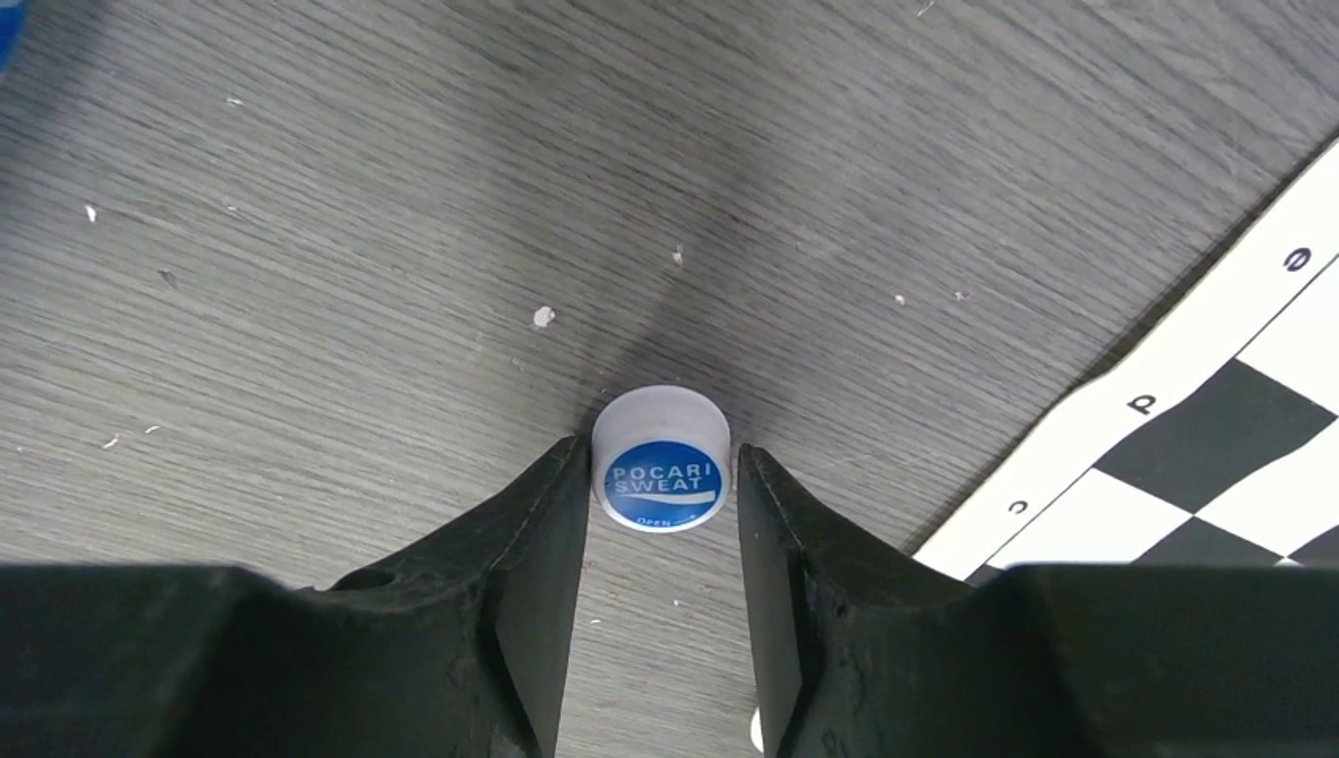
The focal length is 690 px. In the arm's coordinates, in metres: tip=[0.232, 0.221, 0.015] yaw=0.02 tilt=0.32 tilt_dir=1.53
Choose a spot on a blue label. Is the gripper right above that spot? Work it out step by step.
Blue label: pixel (662, 480)
Spot straight below the gripper: (659, 458)
Offset right in the image ≈ 0.001 m
Offset up in the image ≈ 0.004 m
Image right, in the arm's axes = (cos(yaw), sin(yaw)) = (cos(0.02), sin(0.02)) = (1.000, 0.020)
Image up, in the arm's axes = (-sin(yaw), cos(yaw)) = (-0.020, 1.000)
Move = offset right × image right + offset up × image up = 0.001 × (1.000, 0.020) + 0.004 × (-0.020, 1.000) = (0.001, 0.004) m
New position = tip + move = (0.232, 0.221) + (0.001, 0.004) = (0.233, 0.225) m
Distance to move = √(0.001² + 0.004²) = 0.004 m
Lined up (within 0.02 m)? 0.004 < 0.02, so yes
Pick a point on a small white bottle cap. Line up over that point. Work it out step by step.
Small white bottle cap: pixel (662, 430)
Spot straight below the gripper: (659, 458)
Offset right in the image ≈ 0.001 m
Offset up in the image ≈ 0.013 m
Image right, in the arm's axes = (cos(yaw), sin(yaw)) = (cos(0.02), sin(0.02)) = (1.000, 0.020)
Image up, in the arm's axes = (-sin(yaw), cos(yaw)) = (-0.020, 1.000)
Move = offset right × image right + offset up × image up = 0.001 × (1.000, 0.020) + 0.013 × (-0.020, 1.000) = (0.001, 0.013) m
New position = tip + move = (0.232, 0.221) + (0.001, 0.013) = (0.233, 0.234) m
Distance to move = √(0.001² + 0.013²) = 0.013 m
Lined up before moving (within 0.02 m)? 0.013 < 0.02, so yes
